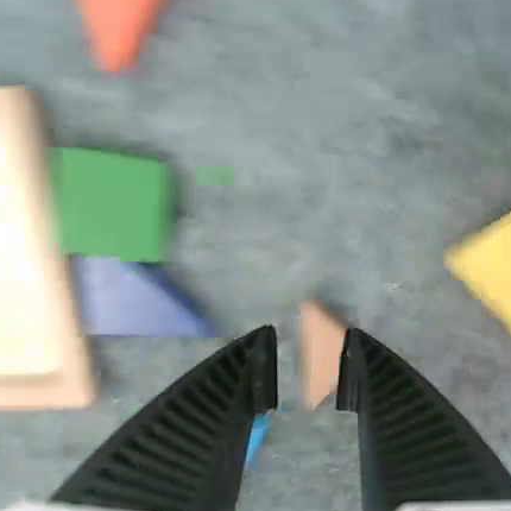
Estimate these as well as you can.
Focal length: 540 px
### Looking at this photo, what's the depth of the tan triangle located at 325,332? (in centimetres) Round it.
21cm

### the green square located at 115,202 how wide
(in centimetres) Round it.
4cm

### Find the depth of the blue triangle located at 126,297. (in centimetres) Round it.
21cm

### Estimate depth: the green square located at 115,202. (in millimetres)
185mm

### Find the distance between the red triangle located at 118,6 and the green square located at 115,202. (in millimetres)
62mm

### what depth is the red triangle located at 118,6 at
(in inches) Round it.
7in

